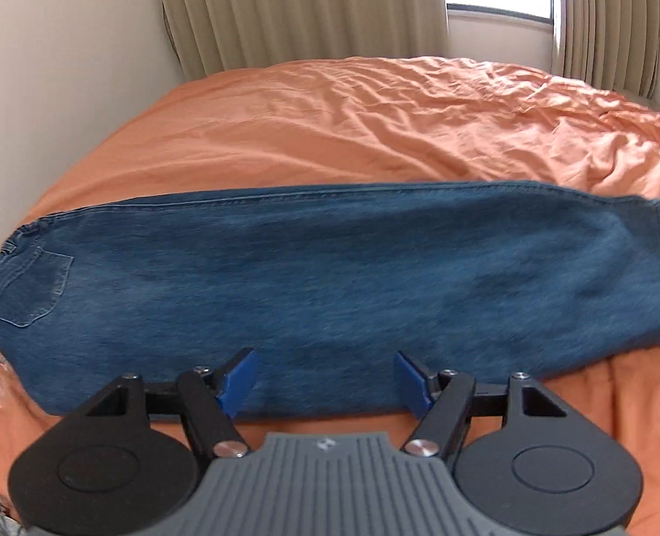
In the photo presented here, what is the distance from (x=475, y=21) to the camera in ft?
3.616

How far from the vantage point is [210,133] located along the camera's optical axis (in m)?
0.518

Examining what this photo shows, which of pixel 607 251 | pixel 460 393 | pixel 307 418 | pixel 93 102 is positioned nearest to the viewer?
pixel 460 393

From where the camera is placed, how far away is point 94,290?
0.274 m

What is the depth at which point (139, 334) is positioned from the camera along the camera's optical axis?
0.231 m

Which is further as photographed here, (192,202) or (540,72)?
(540,72)

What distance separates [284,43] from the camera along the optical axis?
1.273 metres

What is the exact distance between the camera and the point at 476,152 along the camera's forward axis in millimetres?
363

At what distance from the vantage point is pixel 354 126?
0.441m

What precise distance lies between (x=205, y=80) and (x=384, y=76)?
2.088 feet

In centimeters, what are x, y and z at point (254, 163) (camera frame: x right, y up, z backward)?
(-9.8, 13.5, -39.6)

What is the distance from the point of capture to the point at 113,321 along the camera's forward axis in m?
0.242

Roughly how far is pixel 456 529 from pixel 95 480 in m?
0.062

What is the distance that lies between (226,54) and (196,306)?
165.6 centimetres

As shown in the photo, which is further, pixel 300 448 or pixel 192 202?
pixel 192 202

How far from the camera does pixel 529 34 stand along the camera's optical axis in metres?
1.046

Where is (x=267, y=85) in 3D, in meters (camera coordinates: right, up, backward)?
(-0.152, 0.452, -0.697)

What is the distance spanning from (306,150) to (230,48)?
1444 millimetres

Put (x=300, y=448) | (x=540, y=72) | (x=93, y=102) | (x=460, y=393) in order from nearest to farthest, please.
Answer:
(x=300, y=448) < (x=460, y=393) < (x=540, y=72) < (x=93, y=102)

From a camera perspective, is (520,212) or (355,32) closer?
(520,212)

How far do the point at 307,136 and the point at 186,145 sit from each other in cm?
23.5

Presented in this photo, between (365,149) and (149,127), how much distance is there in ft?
1.889

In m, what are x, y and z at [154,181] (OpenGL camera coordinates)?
(-0.260, 0.130, -0.419)
